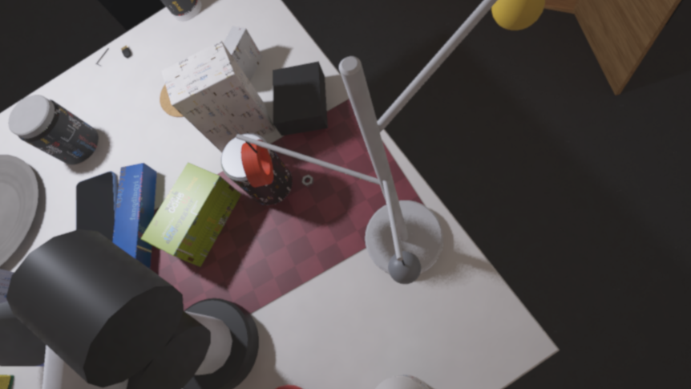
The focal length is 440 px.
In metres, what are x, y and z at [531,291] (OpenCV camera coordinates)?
(0.548, 0.286, 1.294)

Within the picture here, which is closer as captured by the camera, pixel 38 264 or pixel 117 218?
pixel 38 264

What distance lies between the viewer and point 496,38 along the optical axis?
162.8 centimetres

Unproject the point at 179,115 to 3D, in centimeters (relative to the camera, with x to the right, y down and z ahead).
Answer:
(-30.5, -14.6, 80.4)

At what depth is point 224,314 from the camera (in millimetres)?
617

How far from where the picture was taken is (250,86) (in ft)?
2.320

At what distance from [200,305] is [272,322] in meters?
0.107

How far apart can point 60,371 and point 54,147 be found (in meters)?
0.511

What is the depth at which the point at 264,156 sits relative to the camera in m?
0.545

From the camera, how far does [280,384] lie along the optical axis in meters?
0.603

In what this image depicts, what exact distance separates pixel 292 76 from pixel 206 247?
31.2 centimetres

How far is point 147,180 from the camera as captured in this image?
2.430 ft

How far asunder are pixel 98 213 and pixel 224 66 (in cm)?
36.4

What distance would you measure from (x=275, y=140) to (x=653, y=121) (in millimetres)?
1290

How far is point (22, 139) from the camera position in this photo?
731mm

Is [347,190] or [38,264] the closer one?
[38,264]

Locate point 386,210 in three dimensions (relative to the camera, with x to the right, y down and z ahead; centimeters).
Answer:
(6.0, 2.4, 64.5)

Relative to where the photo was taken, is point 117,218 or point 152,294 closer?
point 152,294

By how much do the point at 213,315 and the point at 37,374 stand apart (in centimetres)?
32.0

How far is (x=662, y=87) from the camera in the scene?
4.699 feet

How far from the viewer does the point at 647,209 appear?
1.309 meters
